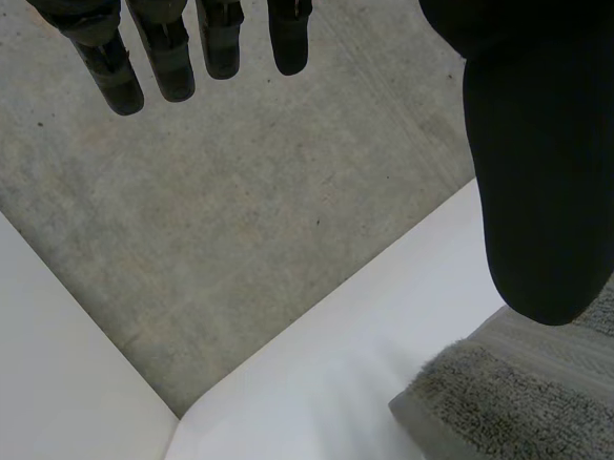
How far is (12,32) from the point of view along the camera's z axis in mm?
586

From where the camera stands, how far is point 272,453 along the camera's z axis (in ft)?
1.148

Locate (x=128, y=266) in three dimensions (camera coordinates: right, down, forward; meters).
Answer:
(-0.270, 0.055, 0.622)

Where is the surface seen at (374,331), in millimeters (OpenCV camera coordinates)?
(70, 105, 427)

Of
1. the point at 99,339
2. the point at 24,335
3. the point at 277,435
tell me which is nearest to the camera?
the point at 277,435

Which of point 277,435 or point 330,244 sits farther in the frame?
point 330,244

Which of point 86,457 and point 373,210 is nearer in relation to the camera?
point 86,457

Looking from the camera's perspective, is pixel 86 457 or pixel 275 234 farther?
pixel 275 234

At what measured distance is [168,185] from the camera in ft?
2.033

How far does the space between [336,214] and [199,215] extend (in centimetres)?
21.2

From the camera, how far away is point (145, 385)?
610 mm

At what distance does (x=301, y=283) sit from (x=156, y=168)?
0.281 meters

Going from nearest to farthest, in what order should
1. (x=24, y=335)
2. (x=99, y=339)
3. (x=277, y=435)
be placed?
(x=277, y=435)
(x=24, y=335)
(x=99, y=339)

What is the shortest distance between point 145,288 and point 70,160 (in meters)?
0.220

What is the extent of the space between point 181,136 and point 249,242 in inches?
7.49

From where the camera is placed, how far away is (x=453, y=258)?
44.9 centimetres

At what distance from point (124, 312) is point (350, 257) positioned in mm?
357

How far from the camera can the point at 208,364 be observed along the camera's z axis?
0.642m

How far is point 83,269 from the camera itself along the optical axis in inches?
24.24

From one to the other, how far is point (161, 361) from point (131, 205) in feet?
0.804

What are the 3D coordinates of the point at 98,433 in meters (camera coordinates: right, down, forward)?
(-0.238, 0.232, 0.466)

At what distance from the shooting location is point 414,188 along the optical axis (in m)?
0.656

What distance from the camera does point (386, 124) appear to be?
2.119ft
